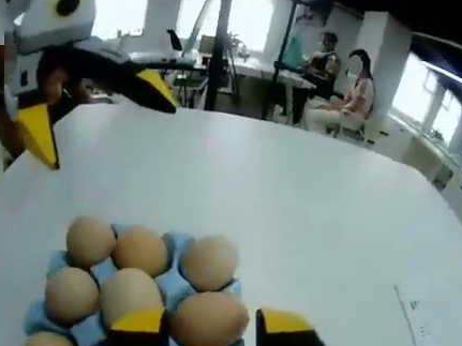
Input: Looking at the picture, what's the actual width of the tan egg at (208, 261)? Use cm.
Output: roughly 3.8 cm
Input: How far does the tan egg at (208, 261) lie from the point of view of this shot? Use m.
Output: roughly 0.149 m
